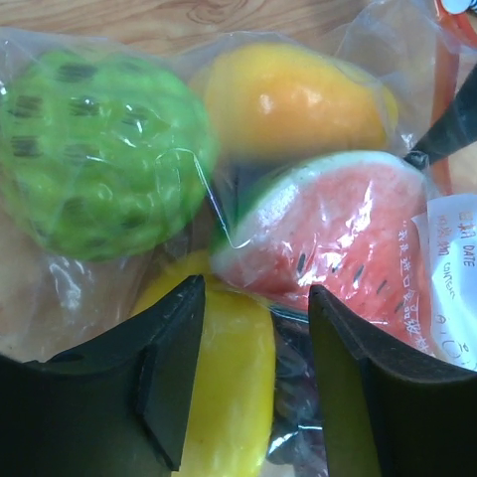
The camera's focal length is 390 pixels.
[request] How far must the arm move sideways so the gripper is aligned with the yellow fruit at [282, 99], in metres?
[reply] right by 0.010 m
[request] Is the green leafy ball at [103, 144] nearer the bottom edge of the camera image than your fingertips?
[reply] no
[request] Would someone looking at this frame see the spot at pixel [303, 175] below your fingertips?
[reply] no
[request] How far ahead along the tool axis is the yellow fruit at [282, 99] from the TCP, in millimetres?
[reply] 74 mm
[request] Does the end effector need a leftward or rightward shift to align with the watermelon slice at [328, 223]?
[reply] right
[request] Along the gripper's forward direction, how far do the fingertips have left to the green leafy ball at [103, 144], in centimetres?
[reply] 1.8 cm
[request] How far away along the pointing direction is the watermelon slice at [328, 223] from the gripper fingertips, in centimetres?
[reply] 2.0 cm
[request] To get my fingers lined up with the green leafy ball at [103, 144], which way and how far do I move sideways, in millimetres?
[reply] left by 48 mm
